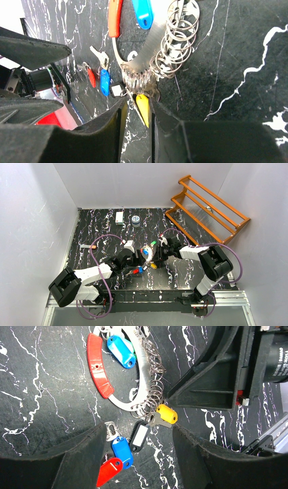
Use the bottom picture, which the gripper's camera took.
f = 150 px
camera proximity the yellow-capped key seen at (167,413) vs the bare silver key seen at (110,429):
bare silver key
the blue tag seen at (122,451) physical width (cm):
2.2
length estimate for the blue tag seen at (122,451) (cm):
4.8
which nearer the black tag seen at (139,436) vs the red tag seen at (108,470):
red tag
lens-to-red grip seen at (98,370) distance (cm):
18.5
